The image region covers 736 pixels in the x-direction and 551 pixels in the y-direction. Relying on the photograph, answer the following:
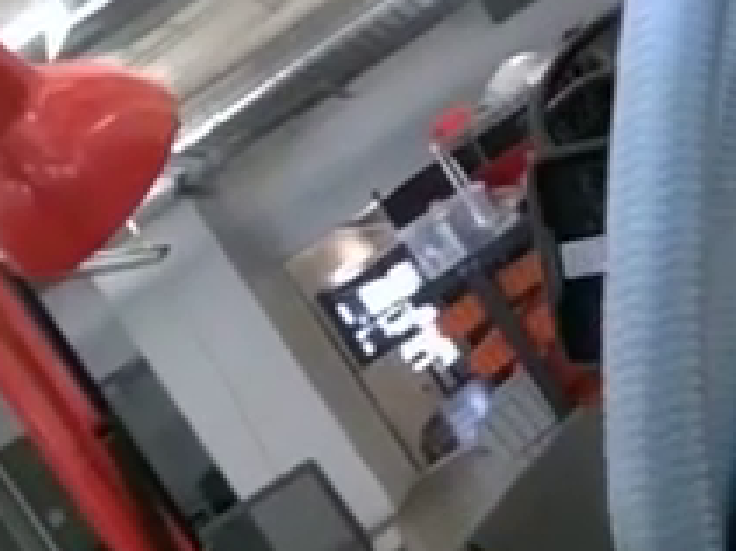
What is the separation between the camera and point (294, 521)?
3586 mm

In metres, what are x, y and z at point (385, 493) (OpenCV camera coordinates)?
(0.102, 0.986, 5.188)

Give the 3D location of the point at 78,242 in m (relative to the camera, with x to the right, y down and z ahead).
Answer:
(-0.139, -0.017, 0.587)

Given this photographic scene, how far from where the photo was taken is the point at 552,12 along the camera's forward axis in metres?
5.08

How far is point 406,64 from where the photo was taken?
5.20 meters

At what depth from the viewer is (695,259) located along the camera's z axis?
0.261 feet

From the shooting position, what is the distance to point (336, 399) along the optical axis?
17.243 ft

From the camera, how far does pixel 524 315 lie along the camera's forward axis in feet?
9.03

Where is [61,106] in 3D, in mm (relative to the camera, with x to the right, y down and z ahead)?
(-149, -85, 592)

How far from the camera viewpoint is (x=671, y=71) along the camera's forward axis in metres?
0.08

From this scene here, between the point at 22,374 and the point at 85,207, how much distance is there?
0.333 ft

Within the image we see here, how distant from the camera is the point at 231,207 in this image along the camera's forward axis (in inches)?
210.91

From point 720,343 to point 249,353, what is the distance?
5.30 metres

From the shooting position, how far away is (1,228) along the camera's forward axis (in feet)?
1.91
